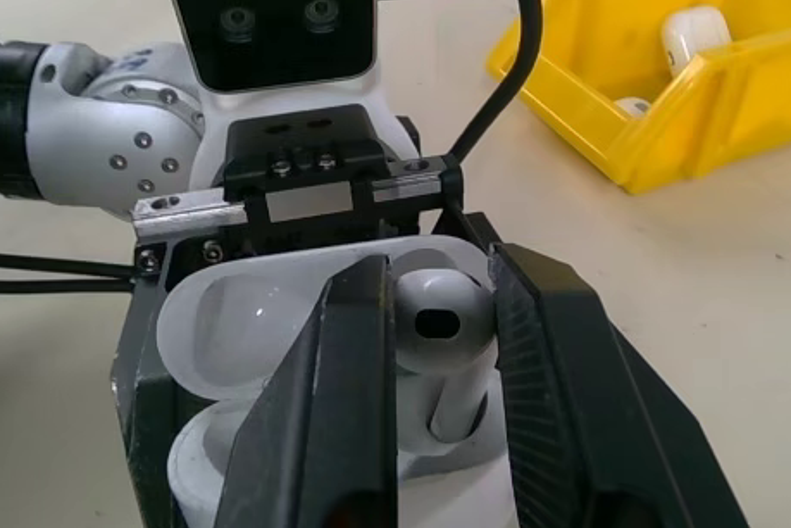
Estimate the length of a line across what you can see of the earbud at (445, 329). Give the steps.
True size ≈ 1.4 cm
Edge pixels: (445, 270), (445, 371)
Size in the image = 371 - 270 = 101 px
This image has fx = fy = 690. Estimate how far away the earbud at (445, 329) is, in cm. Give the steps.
Distance from the camera = focal length * true size / size in the image = 690 * 1.4 / 101 = 9.6 cm
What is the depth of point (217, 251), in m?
0.155
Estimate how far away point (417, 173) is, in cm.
15.9
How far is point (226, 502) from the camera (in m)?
0.061
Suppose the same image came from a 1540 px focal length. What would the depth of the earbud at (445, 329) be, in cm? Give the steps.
Distance from the camera = focal length * true size / size in the image = 1540 * 1.4 / 101 = 21.3 cm
